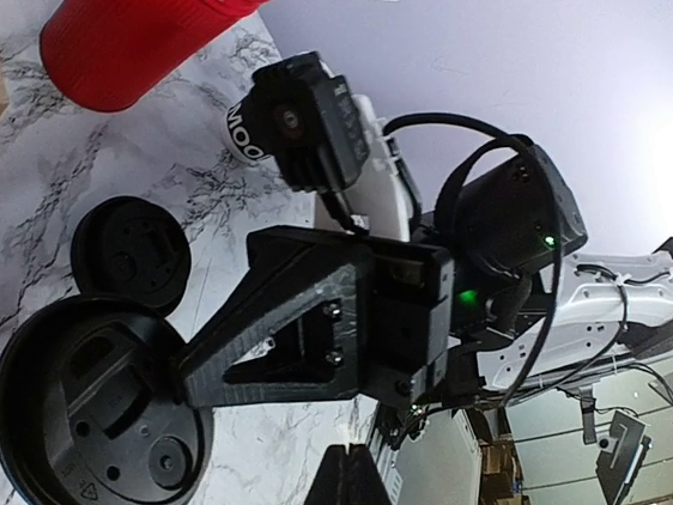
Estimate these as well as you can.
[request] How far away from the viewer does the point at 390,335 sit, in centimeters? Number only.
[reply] 16.7
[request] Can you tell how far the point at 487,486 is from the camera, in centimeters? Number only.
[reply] 333.8
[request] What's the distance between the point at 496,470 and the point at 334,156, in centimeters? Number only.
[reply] 406.5
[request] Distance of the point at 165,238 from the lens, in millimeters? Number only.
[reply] 263
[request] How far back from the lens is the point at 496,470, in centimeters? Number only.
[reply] 326.6
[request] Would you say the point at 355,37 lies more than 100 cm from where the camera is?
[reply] No
